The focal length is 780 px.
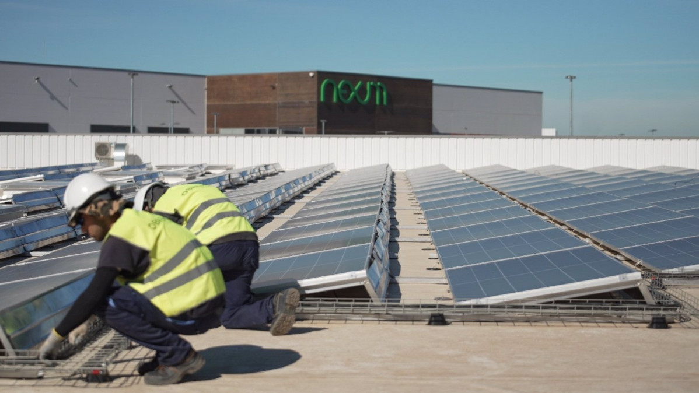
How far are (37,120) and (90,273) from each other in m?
58.4

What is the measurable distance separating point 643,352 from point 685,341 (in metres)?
0.68

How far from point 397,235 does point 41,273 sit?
775 cm

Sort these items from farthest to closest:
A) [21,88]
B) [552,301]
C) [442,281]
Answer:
[21,88], [442,281], [552,301]

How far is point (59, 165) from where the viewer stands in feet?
133

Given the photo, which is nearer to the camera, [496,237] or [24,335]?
[24,335]

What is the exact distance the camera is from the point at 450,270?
9.43 m

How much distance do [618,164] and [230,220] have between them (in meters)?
34.9

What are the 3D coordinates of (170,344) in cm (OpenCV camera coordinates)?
(-136, 113, 592)

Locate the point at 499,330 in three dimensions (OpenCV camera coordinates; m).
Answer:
(1.51, 1.35, 7.81)

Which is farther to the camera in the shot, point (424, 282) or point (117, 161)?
point (117, 161)

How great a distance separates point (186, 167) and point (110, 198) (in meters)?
31.3

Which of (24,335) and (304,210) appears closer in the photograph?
(24,335)

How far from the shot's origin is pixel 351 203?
16453mm

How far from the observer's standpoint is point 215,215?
25.6 feet

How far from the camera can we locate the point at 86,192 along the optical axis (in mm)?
5801

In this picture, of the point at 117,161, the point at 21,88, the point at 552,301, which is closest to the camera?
the point at 552,301

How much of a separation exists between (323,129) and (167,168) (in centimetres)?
2082

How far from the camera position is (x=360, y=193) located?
1906cm

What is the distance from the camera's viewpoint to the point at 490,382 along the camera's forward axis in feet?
20.0

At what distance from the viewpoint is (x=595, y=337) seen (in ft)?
24.7

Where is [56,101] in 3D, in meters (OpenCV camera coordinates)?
(-23.45, -7.58, 62.31)

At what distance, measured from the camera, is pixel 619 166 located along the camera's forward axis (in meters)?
37.9
